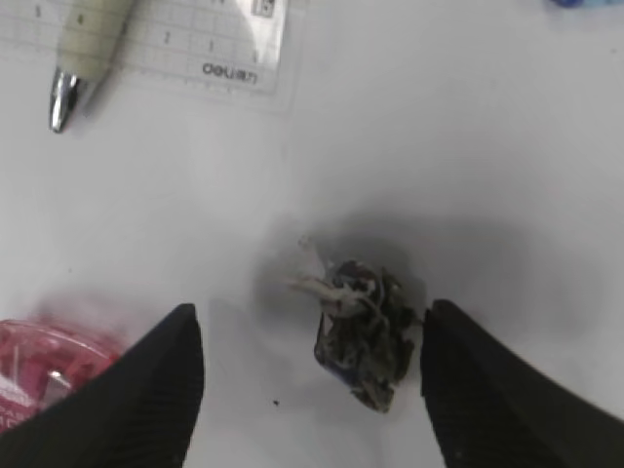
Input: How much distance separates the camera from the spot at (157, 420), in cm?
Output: 8.9cm
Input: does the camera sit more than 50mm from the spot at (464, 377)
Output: Yep
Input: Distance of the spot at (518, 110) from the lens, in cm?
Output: 11.4cm
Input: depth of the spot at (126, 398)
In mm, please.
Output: 77mm
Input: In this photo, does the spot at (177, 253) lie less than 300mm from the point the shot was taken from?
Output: Yep
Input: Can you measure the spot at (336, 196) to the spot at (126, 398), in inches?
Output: 2.7in
